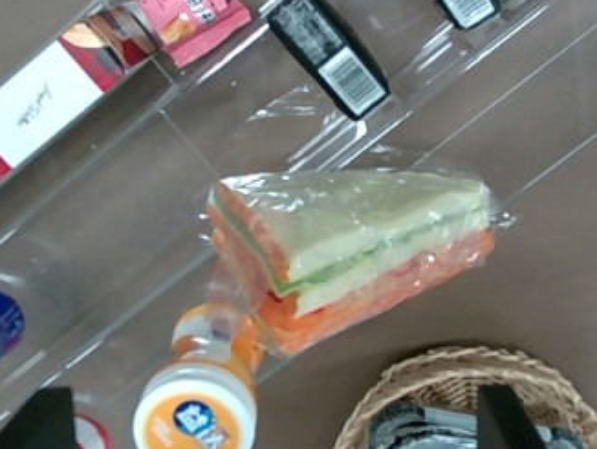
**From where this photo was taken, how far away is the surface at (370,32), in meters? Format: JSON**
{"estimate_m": 0.488}

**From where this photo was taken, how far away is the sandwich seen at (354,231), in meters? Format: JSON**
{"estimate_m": 0.300}

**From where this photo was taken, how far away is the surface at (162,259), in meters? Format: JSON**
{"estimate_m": 0.552}

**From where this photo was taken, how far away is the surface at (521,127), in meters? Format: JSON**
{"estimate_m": 0.508}

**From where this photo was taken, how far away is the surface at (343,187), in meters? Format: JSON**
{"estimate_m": 0.341}

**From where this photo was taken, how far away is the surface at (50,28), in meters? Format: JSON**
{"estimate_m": 0.500}

